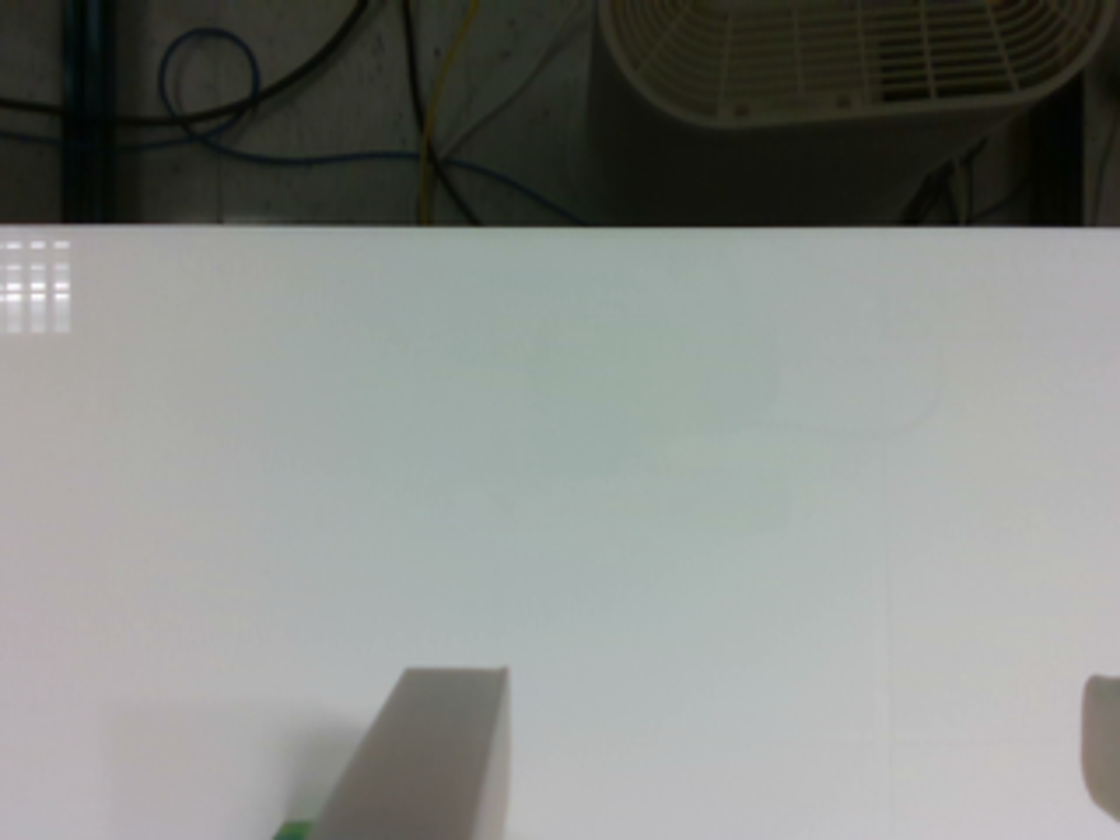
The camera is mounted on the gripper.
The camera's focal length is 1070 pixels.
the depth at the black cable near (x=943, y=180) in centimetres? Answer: 131 cm
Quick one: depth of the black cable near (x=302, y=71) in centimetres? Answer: 125 cm
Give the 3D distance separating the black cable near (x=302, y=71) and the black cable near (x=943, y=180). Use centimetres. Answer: 77 cm
